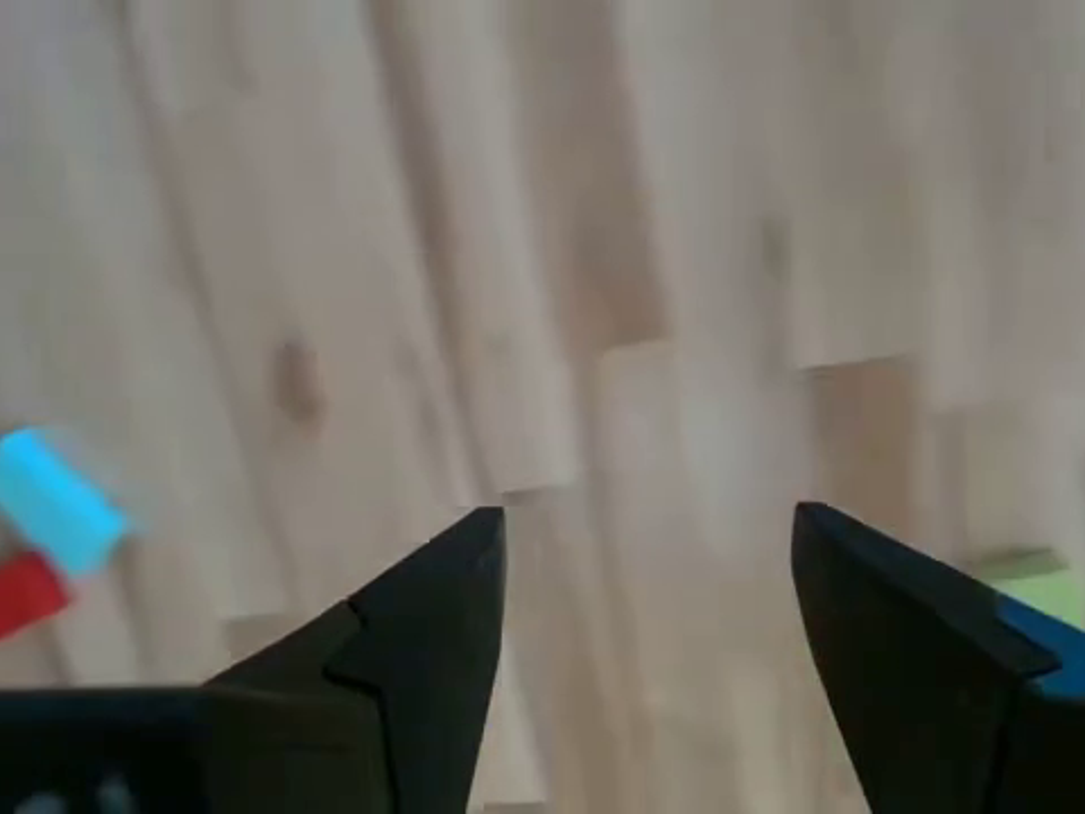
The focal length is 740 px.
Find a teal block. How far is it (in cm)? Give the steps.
Position in the image: (48, 500)
Edges: (20, 532), (79, 473)
Span in the image = sqrt((79 - 20)^2 + (532 - 473)^2) = 83 px
Real span ≈ 3.5 cm
Distance from the camera = focal length * real span / span in the image = 740 * 3.5 / 83 = 31.2 cm
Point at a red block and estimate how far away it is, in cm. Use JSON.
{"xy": [14, 595], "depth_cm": 32.4}
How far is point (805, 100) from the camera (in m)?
0.244
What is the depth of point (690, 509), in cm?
28.3
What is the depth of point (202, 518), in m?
0.316
